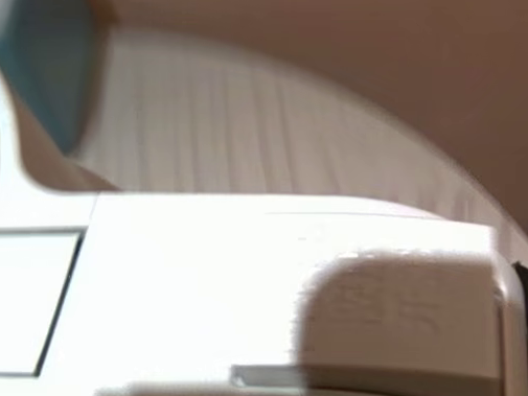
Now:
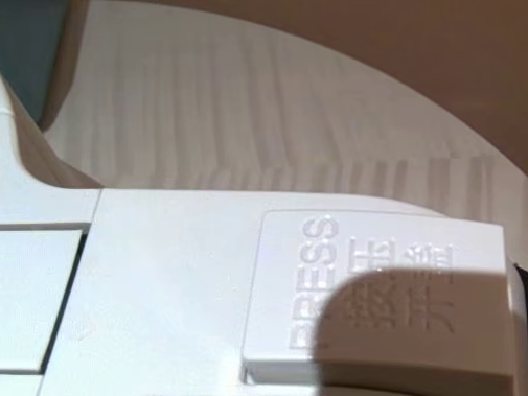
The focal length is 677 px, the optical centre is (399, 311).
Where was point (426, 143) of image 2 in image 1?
[415, 177]
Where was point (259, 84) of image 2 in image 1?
[268, 119]
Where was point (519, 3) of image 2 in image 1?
[502, 42]
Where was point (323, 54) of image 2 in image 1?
[325, 92]
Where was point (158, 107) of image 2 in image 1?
[176, 138]
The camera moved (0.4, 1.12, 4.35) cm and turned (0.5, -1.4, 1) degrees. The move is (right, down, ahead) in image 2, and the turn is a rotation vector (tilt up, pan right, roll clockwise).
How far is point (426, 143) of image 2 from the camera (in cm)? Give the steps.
Match in image 1: (415, 177)
Lens distortion: small
With the camera's turn undone = (415, 177) rotated by (-0.5, 1.4, -1) degrees = (429, 183)
Disparity in y = 183 - 143 = 40 px
Pixels from centre = 183 - 311 = -128 px
Depth = (focal length · move down - pixels from centre · move ahead) / disparity = (677 · 1.12 - (-128) · 4.35) / 40 = (758.24 - (-556.8)) / 40 = 1315.04 / 40 = 32.9 cm
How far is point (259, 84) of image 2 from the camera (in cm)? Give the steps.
Match in image 1: (268, 119)
Lens distortion: small
With the camera's turn undone = (268, 119) rotated by (-0.5, 1.4, -1) degrees = (282, 128)
Disparity in y = 128 - 84 = 44 px
Pixels from centre = 128 - 311 = -183 px
Depth = (focal length · move down - pixels from centre · move ahead) / disparity = (677 · 1.12 - (-183) · 4.35) / 44 = (758.24 - (-796.05)) / 44 = 1554.29 / 44 = 35.3 cm
